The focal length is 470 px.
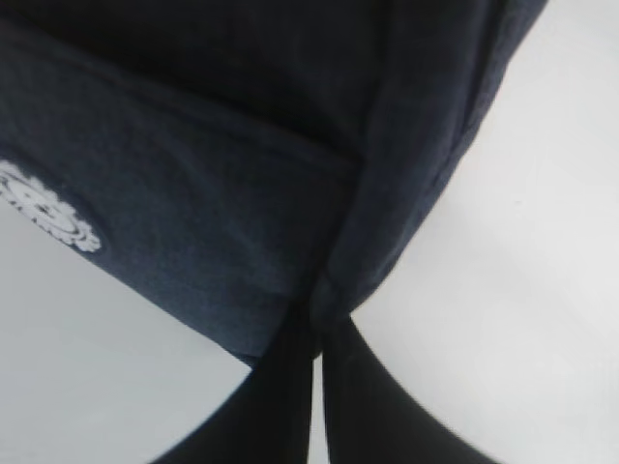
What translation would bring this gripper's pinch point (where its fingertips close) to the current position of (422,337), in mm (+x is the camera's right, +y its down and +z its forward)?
(42, 13, 70)

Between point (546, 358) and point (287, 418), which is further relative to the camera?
point (546, 358)

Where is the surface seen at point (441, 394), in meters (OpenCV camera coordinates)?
(0.051, 0.069, 0.186)

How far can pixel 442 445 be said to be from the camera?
0.212 feet

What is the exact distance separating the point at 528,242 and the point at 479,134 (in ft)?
0.17

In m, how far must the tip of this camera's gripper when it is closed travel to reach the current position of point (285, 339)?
0.03

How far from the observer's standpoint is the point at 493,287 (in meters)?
0.20

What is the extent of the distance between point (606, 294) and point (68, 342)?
0.708ft

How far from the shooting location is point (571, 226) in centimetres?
20.4

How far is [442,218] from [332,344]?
119 millimetres

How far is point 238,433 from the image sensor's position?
0.07m

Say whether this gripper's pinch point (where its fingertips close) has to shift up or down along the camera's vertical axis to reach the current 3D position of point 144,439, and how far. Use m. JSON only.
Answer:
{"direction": "down", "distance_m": 0.046}

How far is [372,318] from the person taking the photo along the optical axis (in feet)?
0.62

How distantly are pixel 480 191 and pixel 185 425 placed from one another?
15.1cm

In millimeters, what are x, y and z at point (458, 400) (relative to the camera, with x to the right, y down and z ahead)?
(58, 72, 186)

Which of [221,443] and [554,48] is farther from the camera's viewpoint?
[554,48]

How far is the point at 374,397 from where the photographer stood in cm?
7.8

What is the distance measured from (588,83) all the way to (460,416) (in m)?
0.16

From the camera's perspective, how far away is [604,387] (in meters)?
0.19

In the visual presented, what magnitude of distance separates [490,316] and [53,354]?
170 mm

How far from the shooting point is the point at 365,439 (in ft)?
0.22

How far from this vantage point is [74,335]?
0.18 meters

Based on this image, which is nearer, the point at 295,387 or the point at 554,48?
the point at 295,387

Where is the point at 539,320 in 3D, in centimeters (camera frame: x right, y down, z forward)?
(9.3, 4.2, 19.5)

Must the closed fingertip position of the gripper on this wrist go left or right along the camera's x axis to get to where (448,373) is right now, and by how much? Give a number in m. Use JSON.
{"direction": "right", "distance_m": 0.052}
